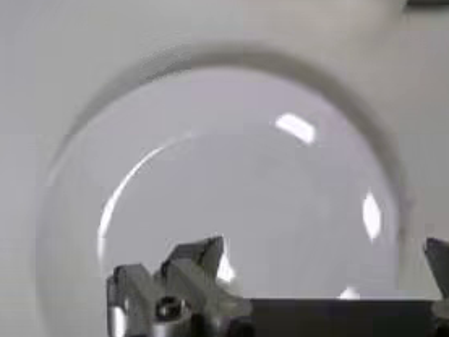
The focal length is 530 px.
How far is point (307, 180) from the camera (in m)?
0.472
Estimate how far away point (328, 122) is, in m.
0.457
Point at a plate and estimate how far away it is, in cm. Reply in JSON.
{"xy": [222, 196], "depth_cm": 46.4}
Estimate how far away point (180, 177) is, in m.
0.455
